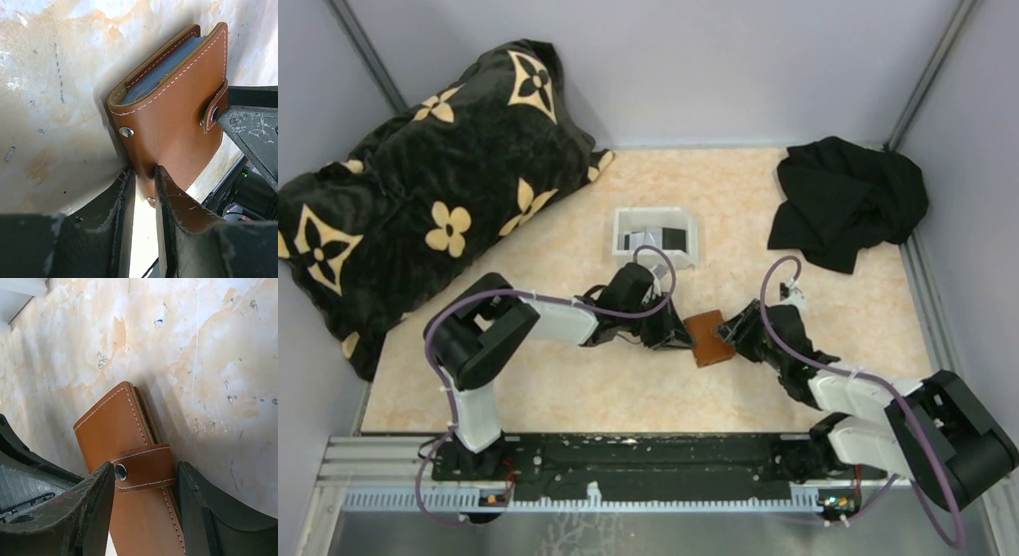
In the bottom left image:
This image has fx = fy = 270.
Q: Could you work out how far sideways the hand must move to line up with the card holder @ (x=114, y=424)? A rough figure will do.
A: 2 cm left
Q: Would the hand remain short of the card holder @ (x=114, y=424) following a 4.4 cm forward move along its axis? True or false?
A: false
